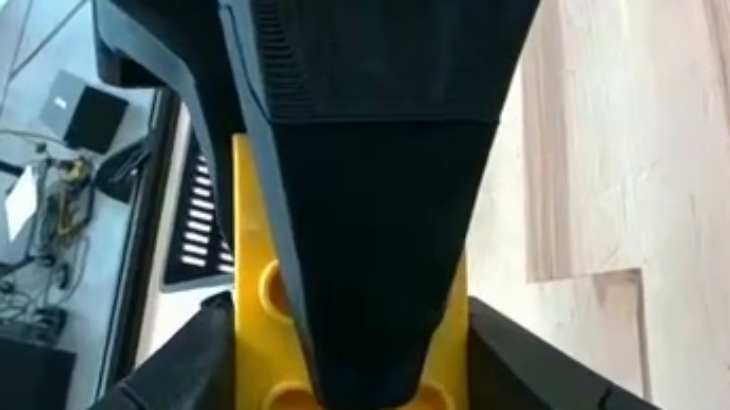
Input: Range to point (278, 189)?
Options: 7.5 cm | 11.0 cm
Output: 7.5 cm
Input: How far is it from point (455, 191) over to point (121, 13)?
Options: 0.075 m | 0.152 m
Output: 0.075 m
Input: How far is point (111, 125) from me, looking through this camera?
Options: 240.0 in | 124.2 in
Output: 124.2 in
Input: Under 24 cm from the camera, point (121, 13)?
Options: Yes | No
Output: Yes
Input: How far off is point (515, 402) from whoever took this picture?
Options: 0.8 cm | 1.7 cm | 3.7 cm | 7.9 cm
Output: 7.9 cm
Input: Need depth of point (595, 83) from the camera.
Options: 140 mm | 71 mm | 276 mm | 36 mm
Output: 276 mm
